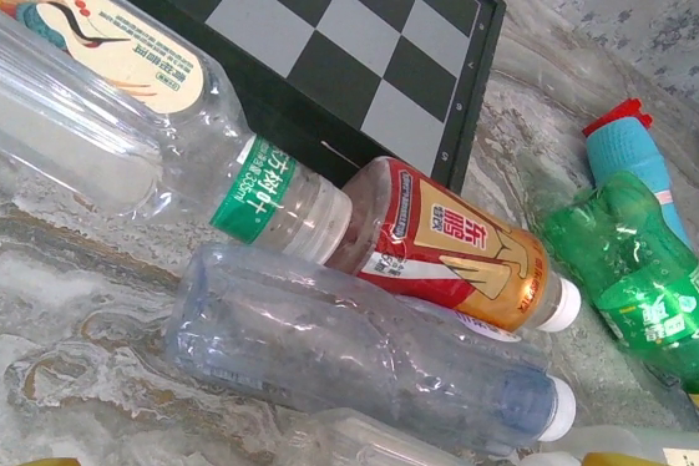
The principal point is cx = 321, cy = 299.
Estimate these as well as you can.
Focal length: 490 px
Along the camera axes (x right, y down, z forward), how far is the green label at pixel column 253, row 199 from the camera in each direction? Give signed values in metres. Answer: -0.025, -0.037, 0.182
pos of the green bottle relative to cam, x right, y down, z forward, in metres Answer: 0.190, -0.012, 0.285
